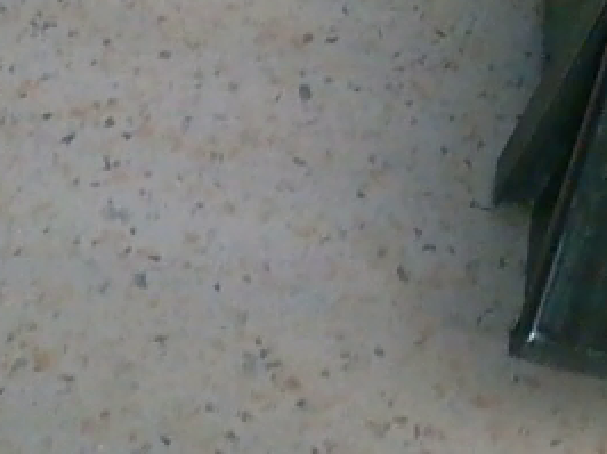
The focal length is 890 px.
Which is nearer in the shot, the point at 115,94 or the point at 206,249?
the point at 206,249

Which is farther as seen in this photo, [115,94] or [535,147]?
[115,94]

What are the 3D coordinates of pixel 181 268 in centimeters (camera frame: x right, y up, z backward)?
(-2.8, -0.9, -20.1)

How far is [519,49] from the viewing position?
0.829 feet

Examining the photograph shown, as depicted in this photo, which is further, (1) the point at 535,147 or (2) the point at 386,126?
(2) the point at 386,126

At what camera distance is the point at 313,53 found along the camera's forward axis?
24.2 centimetres

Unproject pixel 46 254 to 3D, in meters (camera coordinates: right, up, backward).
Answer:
(-0.058, -0.006, -0.198)

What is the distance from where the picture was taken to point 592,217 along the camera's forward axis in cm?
15.9

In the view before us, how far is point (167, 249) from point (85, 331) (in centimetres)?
2.7

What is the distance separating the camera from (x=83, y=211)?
0.675ft

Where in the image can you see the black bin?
(583, 131)

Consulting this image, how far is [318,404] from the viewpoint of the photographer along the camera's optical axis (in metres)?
0.188

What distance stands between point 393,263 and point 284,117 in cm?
4.9

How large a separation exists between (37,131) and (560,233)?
4.97 inches

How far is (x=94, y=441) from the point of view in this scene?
0.581 ft

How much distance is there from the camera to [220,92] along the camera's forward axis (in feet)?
0.756

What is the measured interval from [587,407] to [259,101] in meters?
0.108

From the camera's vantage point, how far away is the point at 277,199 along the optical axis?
21.4cm
